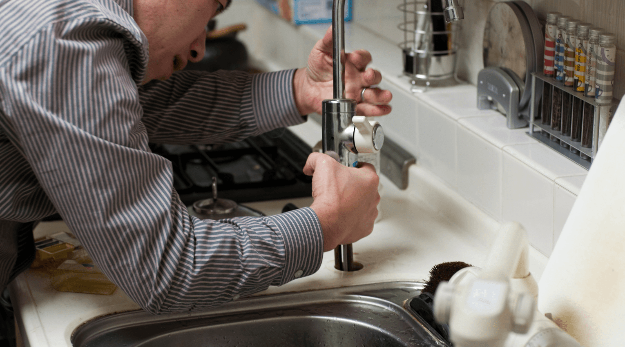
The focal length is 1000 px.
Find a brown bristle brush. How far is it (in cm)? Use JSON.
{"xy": [429, 292], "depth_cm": 114.0}
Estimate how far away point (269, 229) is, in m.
1.120
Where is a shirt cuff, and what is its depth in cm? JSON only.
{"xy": [300, 243], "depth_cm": 112.0}
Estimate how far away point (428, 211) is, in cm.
139.1
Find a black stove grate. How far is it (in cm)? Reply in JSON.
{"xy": [240, 168], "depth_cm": 157.8}
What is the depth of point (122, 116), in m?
1.034
